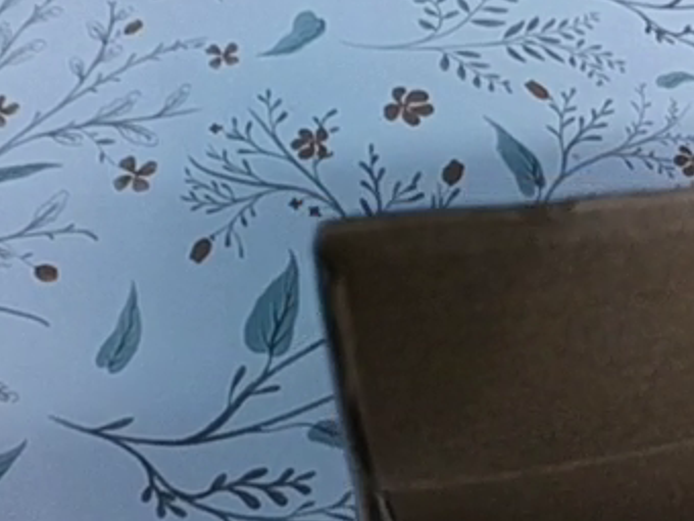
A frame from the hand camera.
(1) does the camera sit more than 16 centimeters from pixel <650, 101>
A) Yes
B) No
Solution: A
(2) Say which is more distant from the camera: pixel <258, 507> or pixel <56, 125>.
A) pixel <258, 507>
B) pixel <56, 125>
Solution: B
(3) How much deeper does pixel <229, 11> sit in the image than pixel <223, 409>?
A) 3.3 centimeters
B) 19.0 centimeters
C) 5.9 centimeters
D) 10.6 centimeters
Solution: C
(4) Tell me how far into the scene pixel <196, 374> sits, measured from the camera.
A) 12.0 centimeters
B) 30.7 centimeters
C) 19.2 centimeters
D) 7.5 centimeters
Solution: C
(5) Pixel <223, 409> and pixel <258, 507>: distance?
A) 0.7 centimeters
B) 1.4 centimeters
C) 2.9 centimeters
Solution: C
